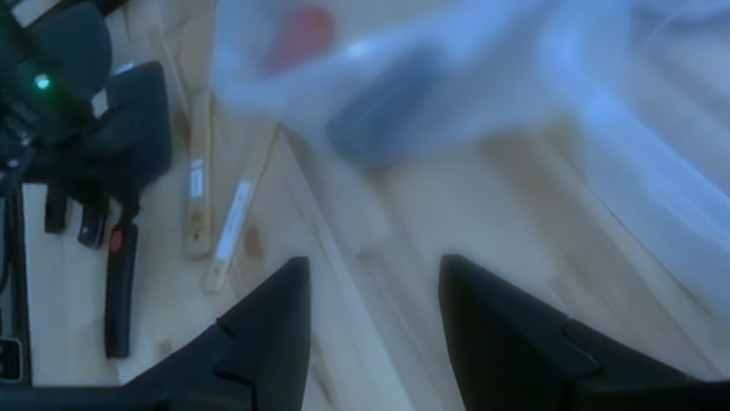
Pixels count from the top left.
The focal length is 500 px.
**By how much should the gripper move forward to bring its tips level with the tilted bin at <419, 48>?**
18.3 centimeters along the approach axis.

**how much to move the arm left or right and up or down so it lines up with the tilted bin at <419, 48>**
The offset is 3.5 centimeters right and 3.1 centimeters up.

